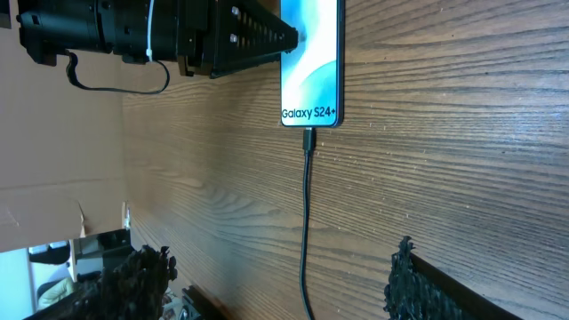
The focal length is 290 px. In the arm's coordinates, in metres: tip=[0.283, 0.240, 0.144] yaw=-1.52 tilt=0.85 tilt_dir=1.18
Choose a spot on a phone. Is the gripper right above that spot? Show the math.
Phone: pixel (313, 63)
Where the gripper would land: (442, 193)
Error right in the image ≈ -0.114 m
Error up in the image ≈ 0.105 m
Image right, in the arm's axes = (cos(yaw), sin(yaw)) = (cos(-1.52), sin(-1.52)) = (0.051, -0.999)
Image up, in the arm's axes = (-sin(yaw), cos(yaw)) = (0.999, 0.051)
Move = error right * image right + error up * image up = -0.114 * (0.051, -0.999) + 0.105 * (0.999, 0.051) = (0.099, 0.119) m
Target = tip + move = (0.283, 0.240) + (0.099, 0.119) = (0.382, 0.359) m
Length of the move = sqrt(0.099^2 + 0.119^2) = 0.155 m
Lined up (within 0.02 m)? 0.155 >= 0.02, so no
